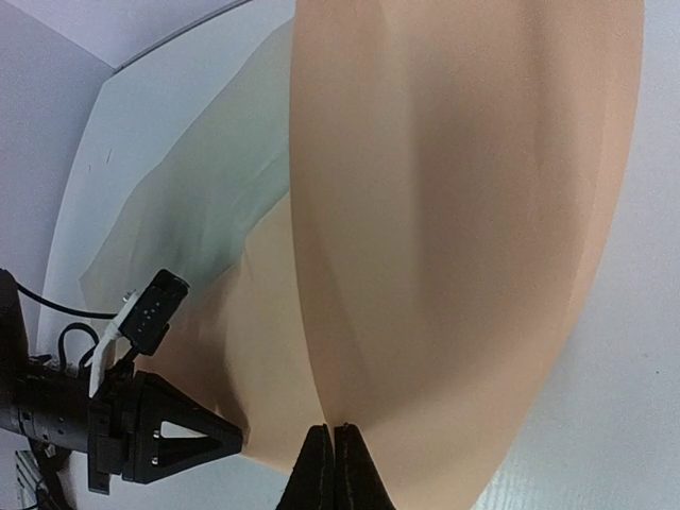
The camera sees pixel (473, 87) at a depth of 0.214m.
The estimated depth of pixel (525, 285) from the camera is 0.185m.
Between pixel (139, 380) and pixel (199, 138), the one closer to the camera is pixel (139, 380).
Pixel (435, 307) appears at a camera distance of 0.204m.
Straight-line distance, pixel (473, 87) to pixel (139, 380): 0.290m.
